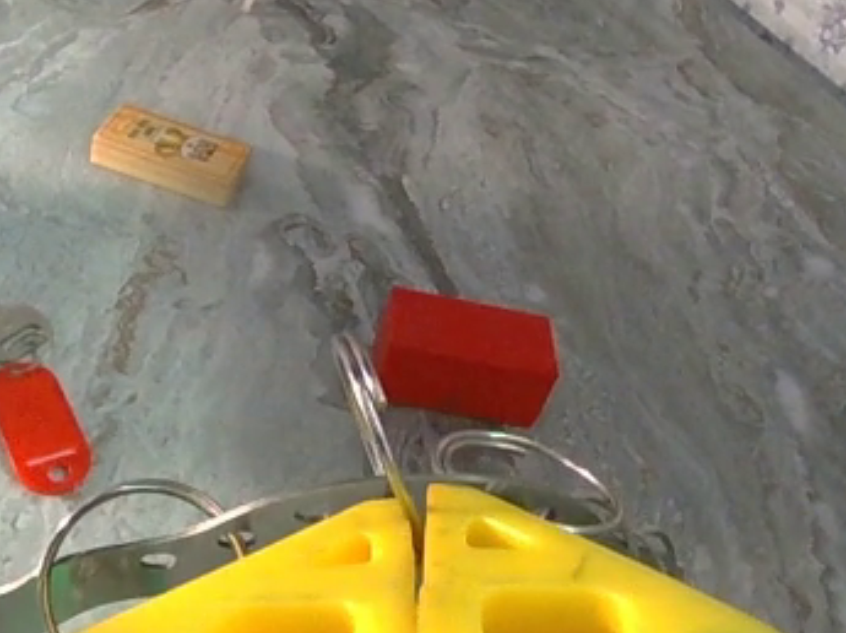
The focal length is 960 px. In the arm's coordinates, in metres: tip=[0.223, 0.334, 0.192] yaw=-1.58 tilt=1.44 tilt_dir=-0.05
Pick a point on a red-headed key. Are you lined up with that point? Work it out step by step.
Red-headed key: pixel (28, 415)
Spot straight below the gripper: below the picture
Gap right in the picture ≈ -0.075 m
Gap up in the picture ≈ 0.145 m
Picture right, in the arm's axes = (cos(yaw), sin(yaw)) = (cos(-1.58), sin(-1.58)) = (-0.009, -1.000)
Picture up, in the arm's axes = (-sin(yaw), cos(yaw)) = (1.000, -0.009)
Move = gap right × picture right + gap up × picture up = -0.075 × (-0.009, -1.000) + 0.145 × (1.000, -0.009) = (0.146, 0.074) m
New position = tip + move = (0.223, 0.334) + (0.146, 0.074) = (0.369, 0.408) m
Length of the move = √(0.146² + 0.074²) = 0.164 m
Lined up (within 0.02 m)? 0.164 ≥ 0.02, so no
